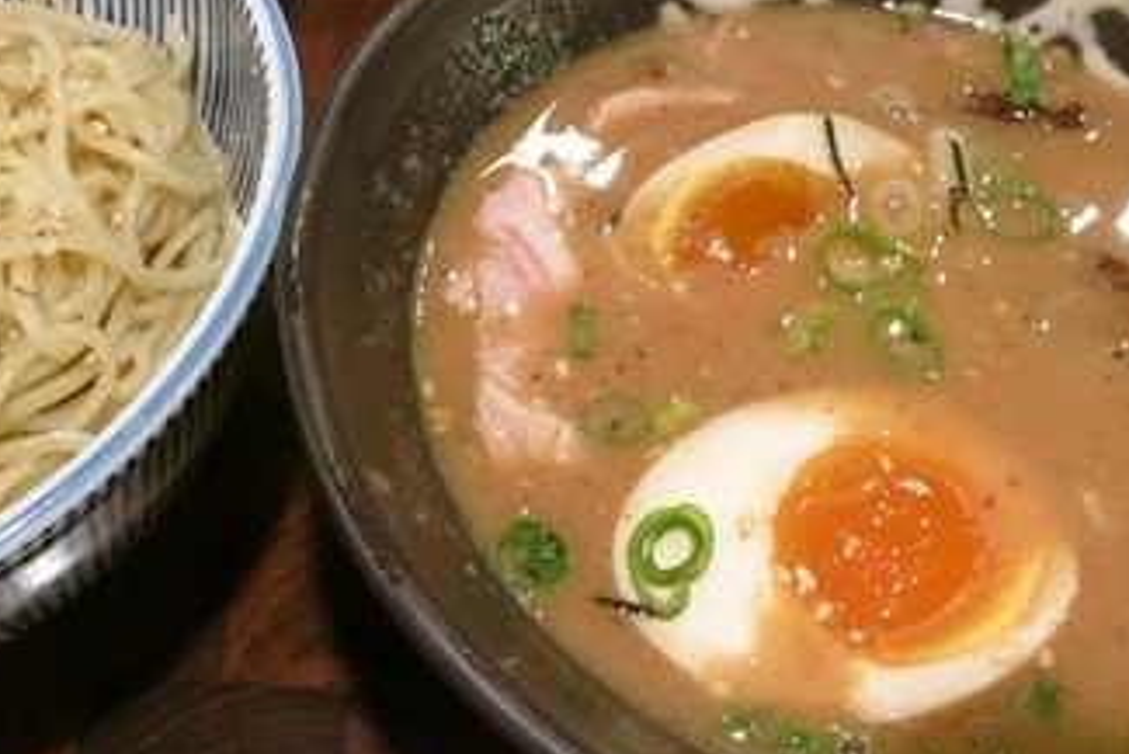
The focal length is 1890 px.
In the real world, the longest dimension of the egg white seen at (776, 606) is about 5 centimeters.
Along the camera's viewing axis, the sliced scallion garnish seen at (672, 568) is 22 centimeters out.
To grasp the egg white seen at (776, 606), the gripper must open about 4 centimeters.
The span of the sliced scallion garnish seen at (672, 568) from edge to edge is 1 centimeter.
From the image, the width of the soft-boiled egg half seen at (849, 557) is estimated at 4 centimeters.
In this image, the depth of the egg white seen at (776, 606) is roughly 22 centimeters.
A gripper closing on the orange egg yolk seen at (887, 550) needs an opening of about 3 centimeters.
